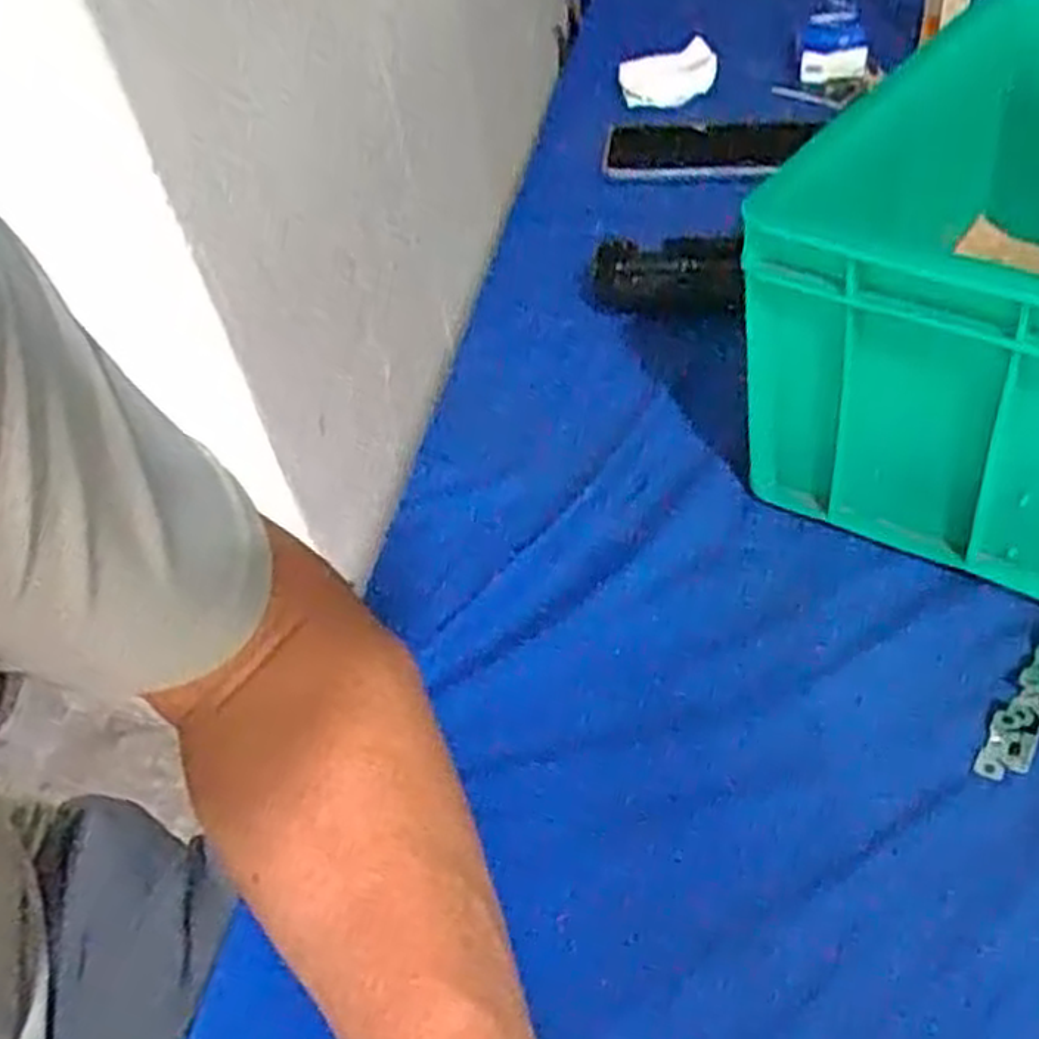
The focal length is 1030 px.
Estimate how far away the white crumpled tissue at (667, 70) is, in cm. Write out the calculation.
Opposite edges: (621, 94), (718, 60)
Real size ~ 8.1 cm
Size in pixels = sqrt((718 - 621)**2 + (94 - 60)**2) = 103 px
Distance = focal length * real size / size in pixels = 1030 * 8.1 / 103 = 81.0 cm
